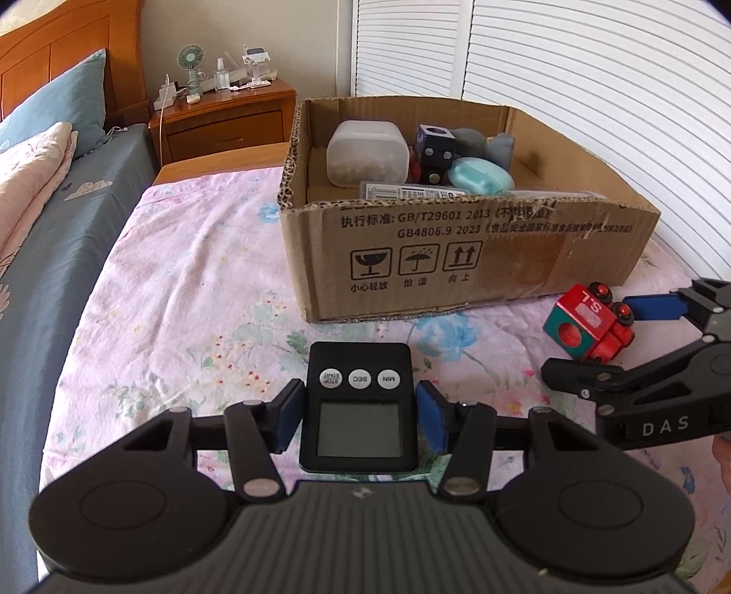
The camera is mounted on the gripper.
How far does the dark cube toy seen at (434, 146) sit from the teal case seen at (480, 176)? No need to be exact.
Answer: About 4 cm
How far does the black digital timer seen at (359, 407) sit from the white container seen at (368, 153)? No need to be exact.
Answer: About 18 cm
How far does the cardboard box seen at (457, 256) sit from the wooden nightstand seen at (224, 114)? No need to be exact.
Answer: About 99 cm
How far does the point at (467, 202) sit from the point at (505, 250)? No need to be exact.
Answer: About 4 cm
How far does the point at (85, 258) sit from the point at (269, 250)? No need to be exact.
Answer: About 40 cm
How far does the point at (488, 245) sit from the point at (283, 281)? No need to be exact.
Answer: About 13 cm
